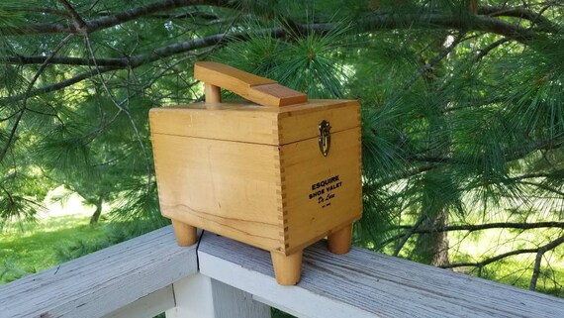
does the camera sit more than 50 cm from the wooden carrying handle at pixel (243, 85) Yes.
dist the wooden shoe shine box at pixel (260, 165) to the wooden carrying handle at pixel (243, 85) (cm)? Around 12.3 cm.
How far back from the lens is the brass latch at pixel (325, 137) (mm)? Around 850 mm.
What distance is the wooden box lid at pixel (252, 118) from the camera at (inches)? Around 31.8 in.
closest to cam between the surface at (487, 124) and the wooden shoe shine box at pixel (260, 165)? The wooden shoe shine box at pixel (260, 165).
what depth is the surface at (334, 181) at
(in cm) Around 87.7 cm.
